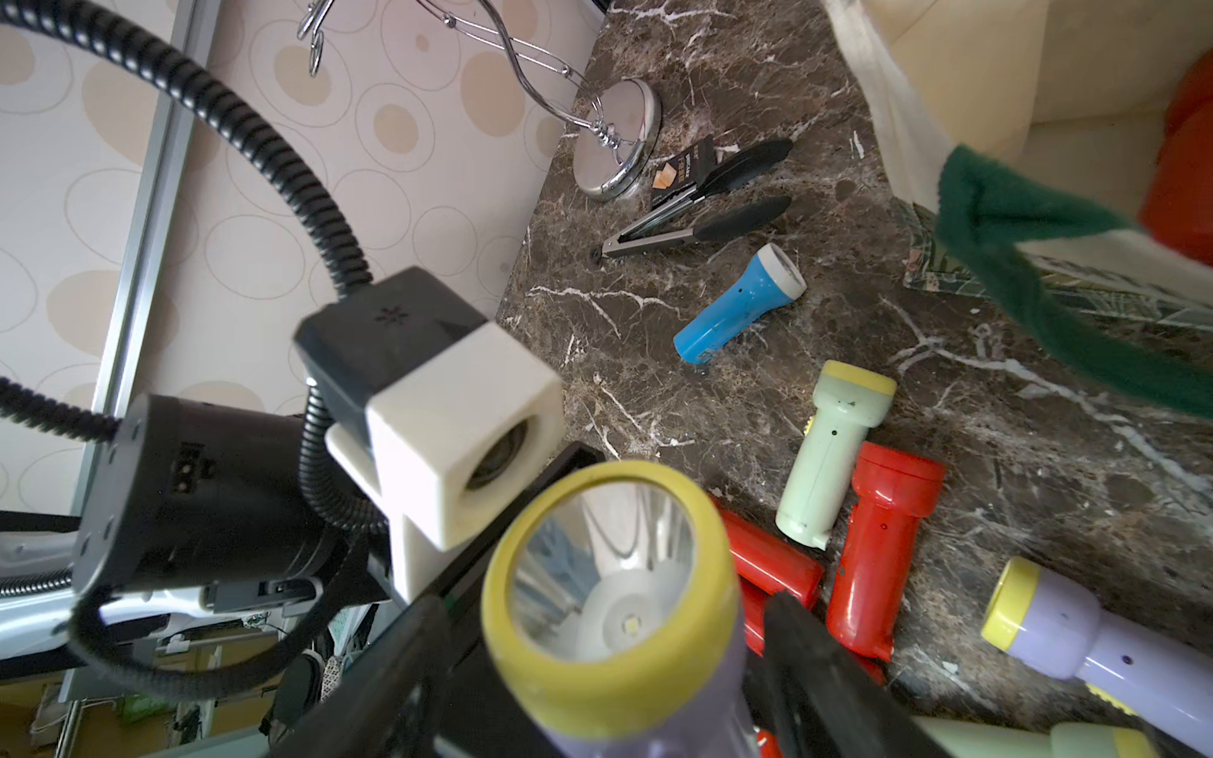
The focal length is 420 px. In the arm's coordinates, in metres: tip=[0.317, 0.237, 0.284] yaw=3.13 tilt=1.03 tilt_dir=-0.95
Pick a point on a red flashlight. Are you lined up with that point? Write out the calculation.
Red flashlight: at (772, 564)
Where the gripper would land, going straight down: (883, 555)
Offset right in the image ≈ -0.071 m
Offset up in the image ≈ -0.010 m
Image right, in the arm's axes = (cos(yaw), sin(yaw)) = (cos(3.13), sin(3.13)) = (-1.000, 0.012)
Image up, in the arm's axes = (-sin(yaw), cos(yaw)) = (-0.012, -1.000)
Move = offset right * image right + offset up * image up = -0.071 * (-1.000, 0.012) + (-0.010) * (-0.012, -1.000) = (0.071, 0.009) m
New position = tip + move = (0.317, 0.237) + (0.071, 0.009) = (0.388, 0.246) m
Length of the move = sqrt(0.071^2 + 0.009^2) = 0.072 m
Lined up (within 0.02 m)? 0.072 >= 0.02, so no
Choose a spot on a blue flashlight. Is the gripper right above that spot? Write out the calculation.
Blue flashlight: at (768, 285)
Where the gripper would land, going straight down: (883, 555)
Offset right in the image ≈ -0.047 m
Offset up in the image ≈ 0.183 m
Image right, in the arm's axes = (cos(yaw), sin(yaw)) = (cos(3.13), sin(3.13)) = (-1.000, 0.012)
Image up, in the arm's axes = (-sin(yaw), cos(yaw)) = (-0.012, -1.000)
Move = offset right * image right + offset up * image up = -0.047 * (-1.000, 0.012) + 0.183 * (-0.012, -1.000) = (0.045, -0.184) m
New position = tip + move = (0.317, 0.237) + (0.045, -0.184) = (0.362, 0.053) m
Length of the move = sqrt(0.045^2 + (-0.184)^2) = 0.189 m
Lined up (within 0.02 m)? 0.189 >= 0.02, so no
